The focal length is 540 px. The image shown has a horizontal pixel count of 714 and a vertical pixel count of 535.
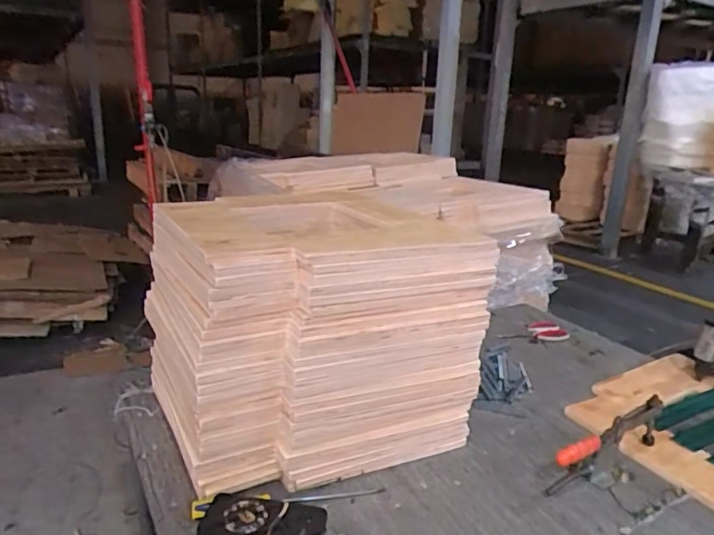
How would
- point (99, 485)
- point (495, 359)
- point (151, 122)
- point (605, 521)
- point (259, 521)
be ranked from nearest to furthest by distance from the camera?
point (259, 521) → point (605, 521) → point (495, 359) → point (99, 485) → point (151, 122)

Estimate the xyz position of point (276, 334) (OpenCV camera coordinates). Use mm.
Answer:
(-119, 98, 788)

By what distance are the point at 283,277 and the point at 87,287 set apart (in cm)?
208.9

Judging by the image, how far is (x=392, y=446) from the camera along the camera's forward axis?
906 millimetres

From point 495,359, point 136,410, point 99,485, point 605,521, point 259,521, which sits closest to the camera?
point 259,521

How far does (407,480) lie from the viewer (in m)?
0.891

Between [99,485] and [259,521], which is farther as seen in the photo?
[99,485]

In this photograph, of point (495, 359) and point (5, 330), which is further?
point (5, 330)

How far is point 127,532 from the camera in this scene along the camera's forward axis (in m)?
1.384

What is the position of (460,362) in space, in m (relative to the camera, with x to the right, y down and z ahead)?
(0.174, 0.160, 0.901)

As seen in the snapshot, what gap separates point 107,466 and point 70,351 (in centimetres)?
95.0

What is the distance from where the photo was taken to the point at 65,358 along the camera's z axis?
7.803 ft

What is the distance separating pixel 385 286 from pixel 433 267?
0.292 feet

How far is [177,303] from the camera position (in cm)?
84.8

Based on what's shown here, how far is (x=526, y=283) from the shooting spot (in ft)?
6.313

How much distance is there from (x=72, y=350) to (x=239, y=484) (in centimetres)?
194.6

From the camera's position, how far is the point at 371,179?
2.097 metres

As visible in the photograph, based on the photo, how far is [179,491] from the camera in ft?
2.735

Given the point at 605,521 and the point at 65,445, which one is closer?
the point at 605,521

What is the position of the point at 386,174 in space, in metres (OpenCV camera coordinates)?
(0.119, -0.373, 2.142)

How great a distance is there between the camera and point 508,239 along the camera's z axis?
1.853 m

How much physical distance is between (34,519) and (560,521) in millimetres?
1376

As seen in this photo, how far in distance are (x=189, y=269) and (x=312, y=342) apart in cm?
21.6
